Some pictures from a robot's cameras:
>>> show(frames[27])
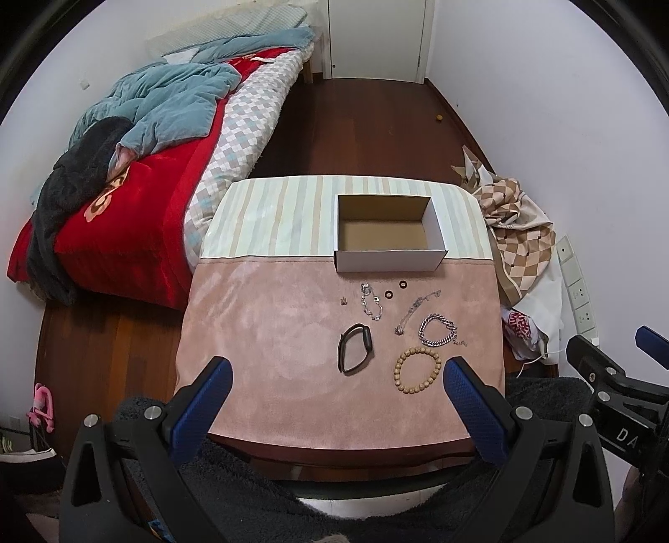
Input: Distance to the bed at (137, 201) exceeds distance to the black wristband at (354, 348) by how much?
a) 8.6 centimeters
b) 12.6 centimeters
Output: a) 8.6 centimeters
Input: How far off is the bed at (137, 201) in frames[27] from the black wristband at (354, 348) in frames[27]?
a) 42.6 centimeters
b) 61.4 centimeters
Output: b) 61.4 centimeters
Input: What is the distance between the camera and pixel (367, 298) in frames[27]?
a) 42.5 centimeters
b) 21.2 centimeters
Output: a) 42.5 centimeters
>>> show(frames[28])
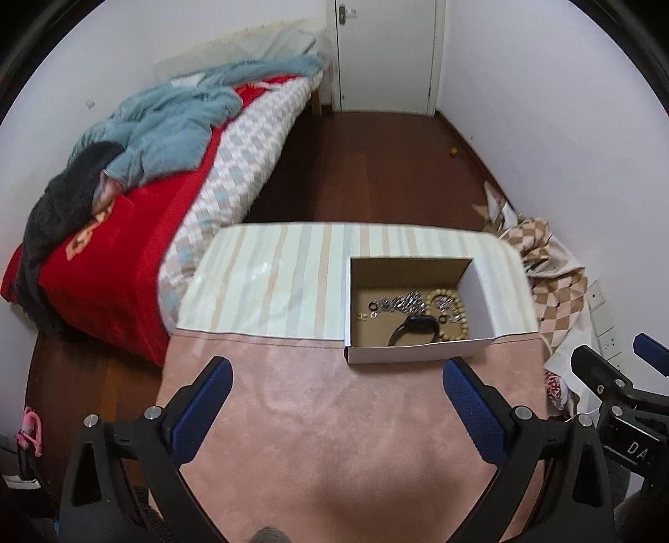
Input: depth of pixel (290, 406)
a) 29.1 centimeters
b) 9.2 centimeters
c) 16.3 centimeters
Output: a) 29.1 centimeters
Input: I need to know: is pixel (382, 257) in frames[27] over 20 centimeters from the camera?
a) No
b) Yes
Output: b) Yes
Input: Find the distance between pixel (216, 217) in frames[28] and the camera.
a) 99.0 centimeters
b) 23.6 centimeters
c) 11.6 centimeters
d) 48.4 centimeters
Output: d) 48.4 centimeters
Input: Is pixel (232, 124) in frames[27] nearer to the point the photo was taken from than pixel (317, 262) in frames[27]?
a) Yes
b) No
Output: b) No
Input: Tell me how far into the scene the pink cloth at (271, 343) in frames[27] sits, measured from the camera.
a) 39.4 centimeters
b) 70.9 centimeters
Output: a) 39.4 centimeters
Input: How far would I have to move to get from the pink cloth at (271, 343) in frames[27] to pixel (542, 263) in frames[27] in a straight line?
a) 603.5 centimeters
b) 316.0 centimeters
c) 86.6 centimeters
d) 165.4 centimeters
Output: c) 86.6 centimeters
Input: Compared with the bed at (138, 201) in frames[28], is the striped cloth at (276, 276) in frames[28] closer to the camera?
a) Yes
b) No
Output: a) Yes
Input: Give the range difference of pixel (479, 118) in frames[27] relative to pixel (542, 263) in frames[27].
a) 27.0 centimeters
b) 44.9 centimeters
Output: b) 44.9 centimeters
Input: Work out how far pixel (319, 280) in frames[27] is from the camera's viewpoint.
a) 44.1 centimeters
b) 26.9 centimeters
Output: a) 44.1 centimeters
